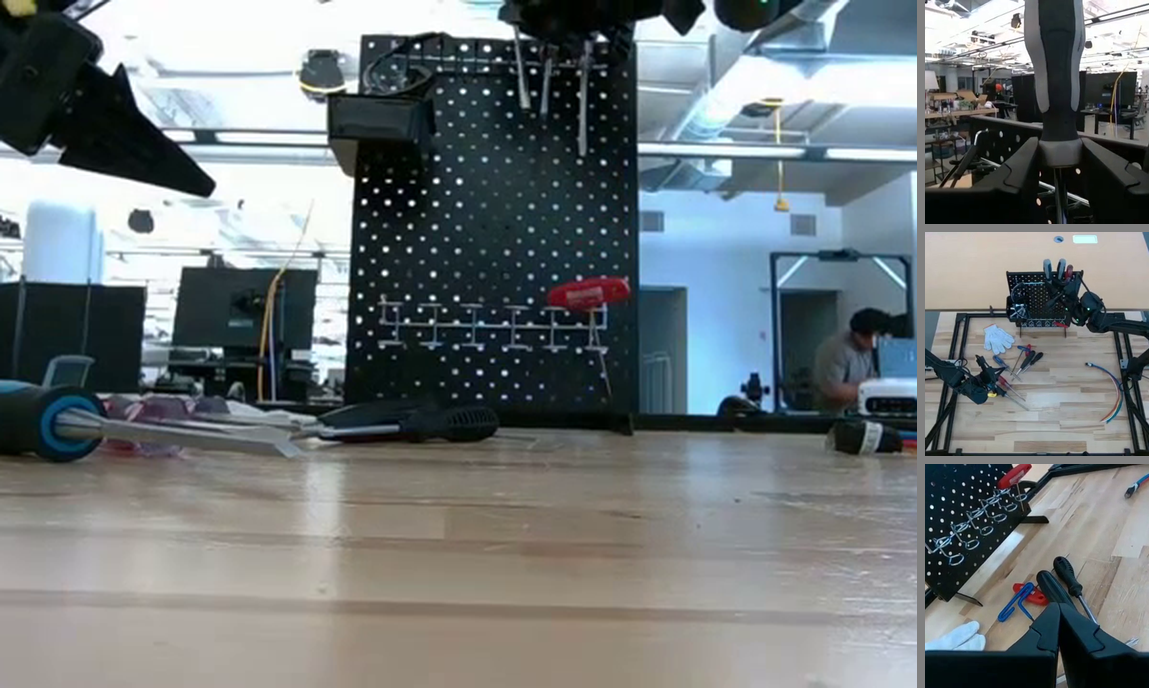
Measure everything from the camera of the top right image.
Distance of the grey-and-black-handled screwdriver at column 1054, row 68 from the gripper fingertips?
The distance separating the grey-and-black-handled screwdriver at column 1054, row 68 from the fingertips is 4.2 centimetres.
